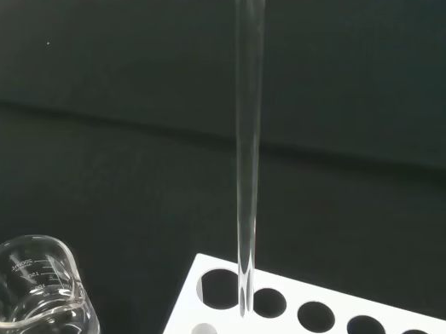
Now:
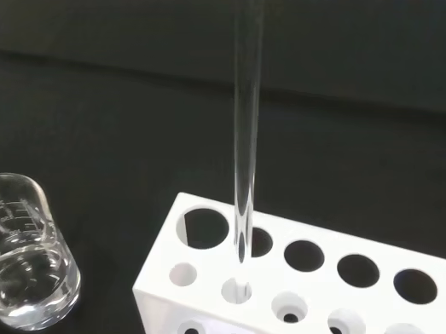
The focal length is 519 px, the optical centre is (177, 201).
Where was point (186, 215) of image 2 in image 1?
[204, 275]
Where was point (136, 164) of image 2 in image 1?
[151, 216]
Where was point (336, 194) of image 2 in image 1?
[341, 247]
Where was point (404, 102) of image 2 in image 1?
[403, 157]
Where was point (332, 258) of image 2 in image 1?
[342, 319]
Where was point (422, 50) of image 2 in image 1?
[418, 106]
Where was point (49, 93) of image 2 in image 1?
[67, 145]
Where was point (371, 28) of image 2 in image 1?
[370, 84]
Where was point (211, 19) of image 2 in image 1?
[219, 73]
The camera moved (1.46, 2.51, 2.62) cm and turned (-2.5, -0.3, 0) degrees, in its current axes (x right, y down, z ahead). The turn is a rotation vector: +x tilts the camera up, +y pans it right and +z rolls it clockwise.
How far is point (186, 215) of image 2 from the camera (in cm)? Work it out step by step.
In image 1: (204, 275)
Lens distortion: small
With the camera's turn undone = (204, 275) rotated by (2.5, 0.3, 0) degrees = (207, 252)
Shift in y = 252 − 215 = 37 px
Pixels from centre = 252 − 201 = 51 px
Depth = (focal length × move down − pixels from centre × move ahead) / shift = (519 × 2.51 − 51 × 2.62) / 37 = (1302.69 − 133.62) / 37 = 1169.07 / 37 = 31.6 cm
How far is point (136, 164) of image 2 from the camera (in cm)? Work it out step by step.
In image 1: (151, 216)
Lens distortion: small
With the camera's turn undone = (151, 216) rotated by (2.5, 0.3, 0) degrees = (154, 193)
Shift in y = 193 − 164 = 29 px
Pixels from centre = 193 − 201 = -8 px
Depth = (focal length × move down − pixels from centre × move ahead) / shift = (519 × 2.51 − (-8) × 2.62) / 29 = (1302.69 − (-20.96)) / 29 = 1323.65 / 29 = 45.6 cm
